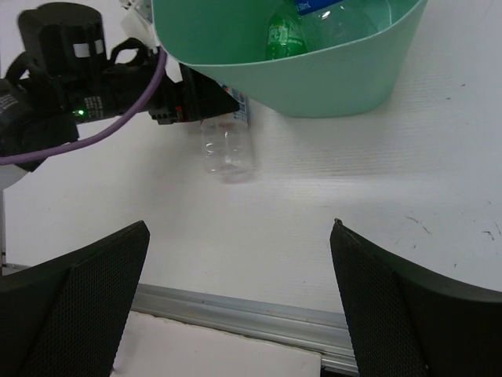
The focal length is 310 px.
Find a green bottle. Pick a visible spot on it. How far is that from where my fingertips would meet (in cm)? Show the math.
Where the fingertips would meet: at (238, 227), depth ≈ 14.9 cm
Green bottle: at (285, 41), depth ≈ 41.9 cm
Forward = object depth - fingertip depth = 41.9 - 14.9 = 27.0 cm
Right of the fingertips ≈ 5.3 cm
Down from the fingertips ≈ -22.5 cm
Straight-line distance = √(forward² + right² + down²) = √(27.0² + 5.3² + (-22.5)²) = 35.5 cm
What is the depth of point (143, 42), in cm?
36.9
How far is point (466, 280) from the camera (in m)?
0.39
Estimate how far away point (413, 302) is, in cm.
7.2
